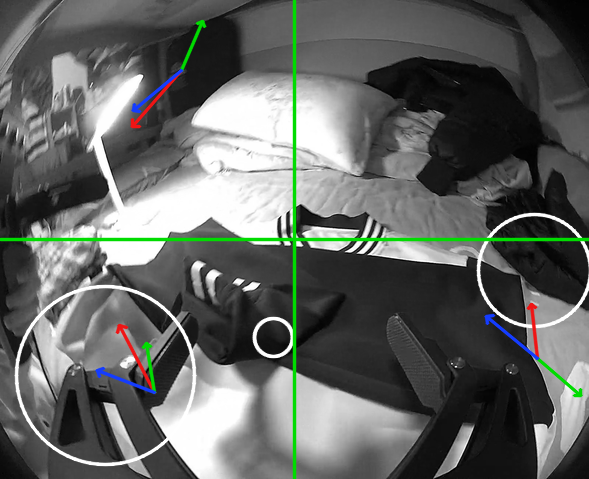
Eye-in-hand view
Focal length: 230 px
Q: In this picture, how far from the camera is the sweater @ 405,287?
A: approx. 23.4 centimeters
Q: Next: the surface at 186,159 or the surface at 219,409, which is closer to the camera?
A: the surface at 219,409
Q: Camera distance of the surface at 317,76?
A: approx. 60.1 centimeters
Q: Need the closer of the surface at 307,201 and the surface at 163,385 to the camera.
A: the surface at 163,385
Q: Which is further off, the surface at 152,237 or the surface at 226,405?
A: the surface at 152,237
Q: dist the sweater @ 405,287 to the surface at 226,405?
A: approx. 22.0 centimeters
